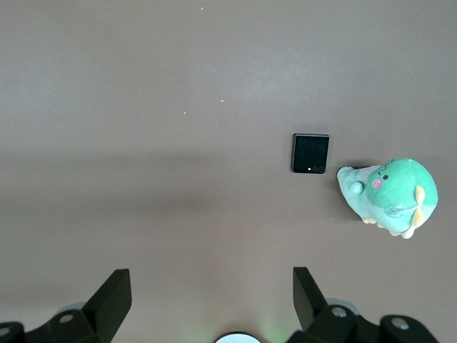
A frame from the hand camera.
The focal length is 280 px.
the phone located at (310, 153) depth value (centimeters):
58.7
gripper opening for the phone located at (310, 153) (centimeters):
7.6
